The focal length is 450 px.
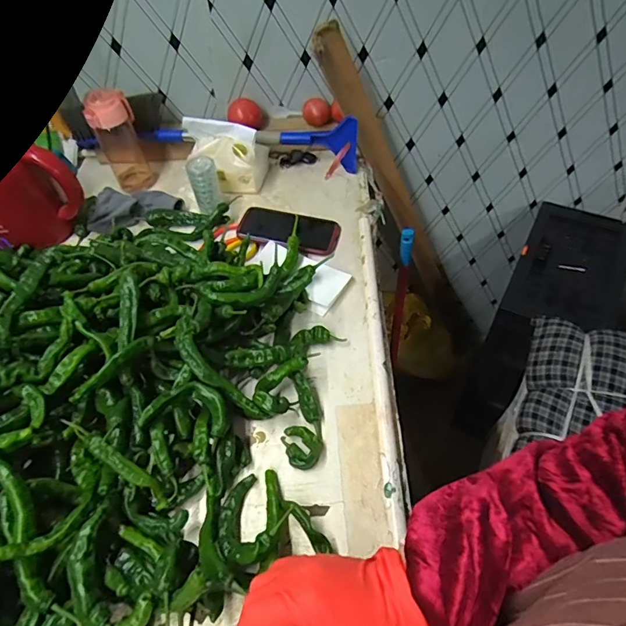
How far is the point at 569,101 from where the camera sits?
1.11 metres

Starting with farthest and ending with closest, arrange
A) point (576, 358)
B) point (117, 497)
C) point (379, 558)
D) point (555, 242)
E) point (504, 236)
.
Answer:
1. point (504, 236)
2. point (555, 242)
3. point (576, 358)
4. point (117, 497)
5. point (379, 558)

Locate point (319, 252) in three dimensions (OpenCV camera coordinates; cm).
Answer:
(1.0, -10.4, 77.0)

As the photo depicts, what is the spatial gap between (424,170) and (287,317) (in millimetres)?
687

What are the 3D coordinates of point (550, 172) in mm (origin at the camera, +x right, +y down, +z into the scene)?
(650, -385, 1231)

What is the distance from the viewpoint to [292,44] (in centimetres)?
89.9

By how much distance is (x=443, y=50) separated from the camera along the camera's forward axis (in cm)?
94.2

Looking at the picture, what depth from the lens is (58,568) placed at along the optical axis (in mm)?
447

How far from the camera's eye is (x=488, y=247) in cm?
138.6

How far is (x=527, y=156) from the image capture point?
1.19 metres

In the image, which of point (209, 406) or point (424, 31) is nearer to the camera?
point (209, 406)

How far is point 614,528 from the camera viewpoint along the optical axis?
29.3 centimetres

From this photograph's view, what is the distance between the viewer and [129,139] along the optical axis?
87.2 centimetres

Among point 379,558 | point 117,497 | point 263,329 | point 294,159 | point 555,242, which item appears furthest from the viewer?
point 555,242

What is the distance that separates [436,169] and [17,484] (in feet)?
3.57

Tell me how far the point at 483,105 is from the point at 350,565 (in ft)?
3.50

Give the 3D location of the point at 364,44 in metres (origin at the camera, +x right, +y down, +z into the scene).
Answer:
(0.104, -0.540, 0.902)

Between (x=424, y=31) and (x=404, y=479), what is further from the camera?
(x=424, y=31)

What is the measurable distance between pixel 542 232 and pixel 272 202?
0.70 m

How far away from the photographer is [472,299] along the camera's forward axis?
155.4cm

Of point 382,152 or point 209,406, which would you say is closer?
point 209,406

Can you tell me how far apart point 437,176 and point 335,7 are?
487 mm

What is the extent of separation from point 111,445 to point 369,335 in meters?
0.35
